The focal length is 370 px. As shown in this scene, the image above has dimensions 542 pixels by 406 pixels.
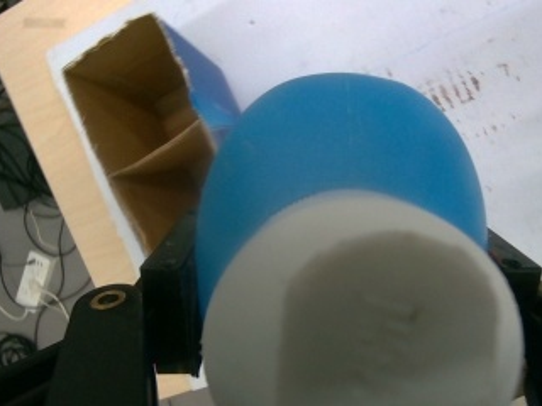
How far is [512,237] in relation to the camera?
1.344 ft

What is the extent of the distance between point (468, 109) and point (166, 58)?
1.090 feet

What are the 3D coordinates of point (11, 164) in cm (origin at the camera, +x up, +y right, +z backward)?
(12.9, -87.9, -127.6)

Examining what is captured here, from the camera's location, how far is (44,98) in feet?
1.743

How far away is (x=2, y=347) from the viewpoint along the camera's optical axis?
1.442 m

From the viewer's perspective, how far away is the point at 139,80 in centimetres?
40.0

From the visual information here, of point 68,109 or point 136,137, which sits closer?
point 136,137

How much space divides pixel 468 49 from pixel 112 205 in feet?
1.600

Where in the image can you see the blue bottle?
(342, 170)

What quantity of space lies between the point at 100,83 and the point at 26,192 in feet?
3.791

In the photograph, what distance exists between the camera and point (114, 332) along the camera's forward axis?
2.49 inches

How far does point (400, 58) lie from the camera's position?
1.349 feet

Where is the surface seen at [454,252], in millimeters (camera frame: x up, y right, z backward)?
(-7, 27, -53)

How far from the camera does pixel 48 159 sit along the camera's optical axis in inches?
21.39

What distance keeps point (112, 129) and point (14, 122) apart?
3.860 feet

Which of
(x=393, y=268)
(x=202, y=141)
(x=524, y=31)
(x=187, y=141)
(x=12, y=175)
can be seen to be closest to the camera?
(x=393, y=268)

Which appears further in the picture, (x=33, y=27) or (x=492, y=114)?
(x=33, y=27)

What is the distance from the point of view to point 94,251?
0.547m
